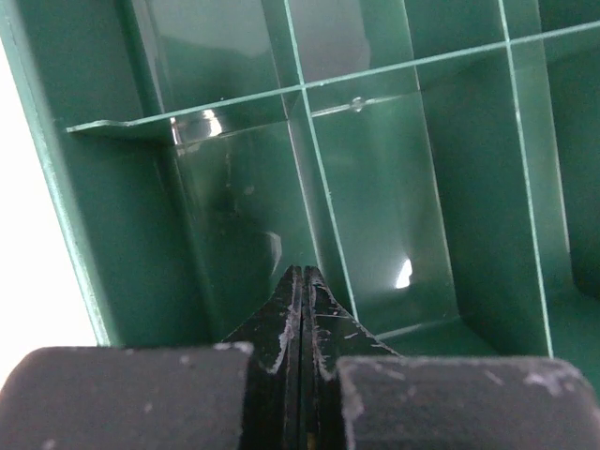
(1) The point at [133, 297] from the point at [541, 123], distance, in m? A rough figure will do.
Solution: I'd say 0.22 m.
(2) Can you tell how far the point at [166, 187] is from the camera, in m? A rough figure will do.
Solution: 0.19 m.
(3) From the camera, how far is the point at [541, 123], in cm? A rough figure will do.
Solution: 22 cm from the camera.
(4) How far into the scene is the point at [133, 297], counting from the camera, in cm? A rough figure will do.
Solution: Maybe 13 cm.
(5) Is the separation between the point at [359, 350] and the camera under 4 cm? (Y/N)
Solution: N
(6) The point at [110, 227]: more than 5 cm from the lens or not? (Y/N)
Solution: Y
